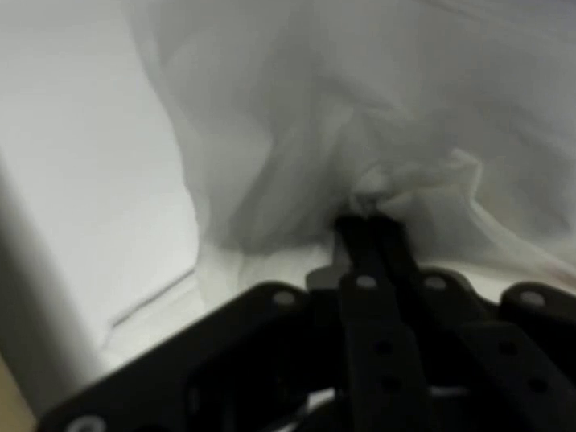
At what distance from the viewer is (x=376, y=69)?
5.53 inches

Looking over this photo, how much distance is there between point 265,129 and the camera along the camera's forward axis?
15.3 cm

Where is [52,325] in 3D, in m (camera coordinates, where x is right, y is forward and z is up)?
(-0.077, 0.191, -0.036)

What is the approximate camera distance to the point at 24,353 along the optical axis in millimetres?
194

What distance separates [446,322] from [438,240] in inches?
1.55

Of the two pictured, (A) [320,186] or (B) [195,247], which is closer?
(A) [320,186]

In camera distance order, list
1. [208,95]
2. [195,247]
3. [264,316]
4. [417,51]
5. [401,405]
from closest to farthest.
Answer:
[401,405] → [264,316] → [417,51] → [208,95] → [195,247]

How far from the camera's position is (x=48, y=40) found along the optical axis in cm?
16.7

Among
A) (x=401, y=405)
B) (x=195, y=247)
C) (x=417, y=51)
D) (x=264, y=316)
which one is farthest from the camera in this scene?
(x=195, y=247)

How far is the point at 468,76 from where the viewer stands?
0.446 feet

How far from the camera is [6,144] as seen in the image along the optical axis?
17.6 cm

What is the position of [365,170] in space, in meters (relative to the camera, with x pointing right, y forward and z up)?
(0.020, 0.151, 0.012)

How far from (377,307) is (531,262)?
50 mm

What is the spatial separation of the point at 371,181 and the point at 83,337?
0.109 m

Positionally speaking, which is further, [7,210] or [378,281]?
[7,210]

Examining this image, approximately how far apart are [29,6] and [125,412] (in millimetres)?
128

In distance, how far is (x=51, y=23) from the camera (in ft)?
0.543

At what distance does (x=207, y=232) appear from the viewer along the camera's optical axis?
0.566 feet

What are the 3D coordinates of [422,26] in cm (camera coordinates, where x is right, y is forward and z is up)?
(3.1, 13.4, 4.3)

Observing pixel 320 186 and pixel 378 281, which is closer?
pixel 378 281

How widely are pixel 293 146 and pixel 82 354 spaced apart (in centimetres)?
10.3

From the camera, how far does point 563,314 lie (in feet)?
0.388

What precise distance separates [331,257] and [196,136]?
0.167ft
